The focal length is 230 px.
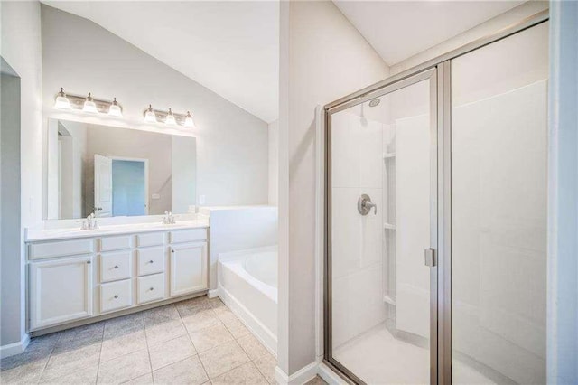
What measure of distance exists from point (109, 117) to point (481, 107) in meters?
3.39

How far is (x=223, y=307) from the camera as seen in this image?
7.85 feet

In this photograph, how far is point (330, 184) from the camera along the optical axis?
1.51 meters

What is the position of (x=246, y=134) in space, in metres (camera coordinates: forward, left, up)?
(3.38, 0.64, 0.87)

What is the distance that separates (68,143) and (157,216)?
44.3 inches

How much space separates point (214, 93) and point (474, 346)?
11.7ft

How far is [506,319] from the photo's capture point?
52.2 inches

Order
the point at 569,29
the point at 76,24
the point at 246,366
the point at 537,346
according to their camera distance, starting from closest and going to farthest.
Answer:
the point at 569,29, the point at 537,346, the point at 246,366, the point at 76,24

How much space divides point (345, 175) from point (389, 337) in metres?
1.23

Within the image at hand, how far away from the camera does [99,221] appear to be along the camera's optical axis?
2.46 meters

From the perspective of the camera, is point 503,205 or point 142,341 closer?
point 503,205

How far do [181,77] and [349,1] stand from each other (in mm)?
2223

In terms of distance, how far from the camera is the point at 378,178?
1.68 meters

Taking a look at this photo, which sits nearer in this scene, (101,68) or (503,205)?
(503,205)

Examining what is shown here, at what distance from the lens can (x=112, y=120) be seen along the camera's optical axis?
2553 mm

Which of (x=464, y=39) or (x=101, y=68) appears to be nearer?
(x=464, y=39)

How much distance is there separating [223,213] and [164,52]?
1.97 m

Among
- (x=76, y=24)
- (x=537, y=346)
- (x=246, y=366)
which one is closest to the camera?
(x=537, y=346)

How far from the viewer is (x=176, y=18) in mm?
2137

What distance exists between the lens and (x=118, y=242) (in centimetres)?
217

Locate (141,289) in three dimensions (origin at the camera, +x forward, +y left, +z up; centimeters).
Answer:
(226, 147, -97)

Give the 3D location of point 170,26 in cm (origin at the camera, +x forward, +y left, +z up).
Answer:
(225, 117, 164)

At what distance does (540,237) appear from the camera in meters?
1.18
